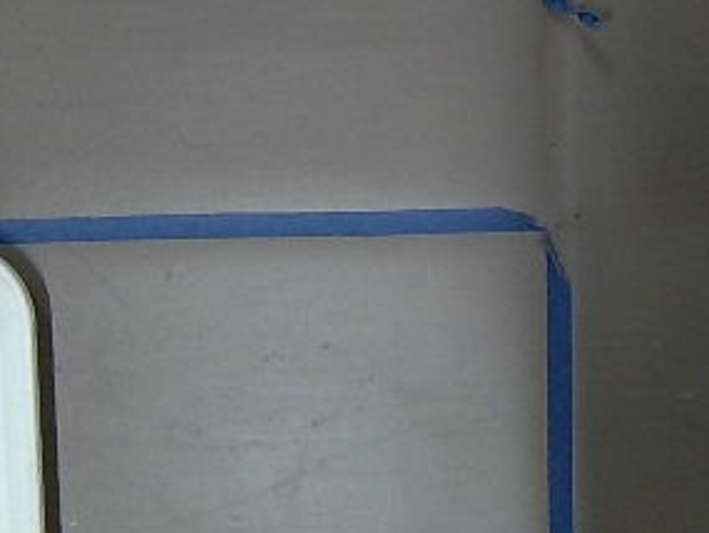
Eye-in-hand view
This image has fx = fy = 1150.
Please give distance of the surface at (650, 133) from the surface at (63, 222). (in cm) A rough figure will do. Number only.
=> 24
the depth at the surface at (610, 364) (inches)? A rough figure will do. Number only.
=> 18
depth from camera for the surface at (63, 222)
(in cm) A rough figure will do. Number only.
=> 49
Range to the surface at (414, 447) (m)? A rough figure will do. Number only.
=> 0.48
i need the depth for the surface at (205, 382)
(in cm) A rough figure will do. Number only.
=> 49
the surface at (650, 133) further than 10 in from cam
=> yes
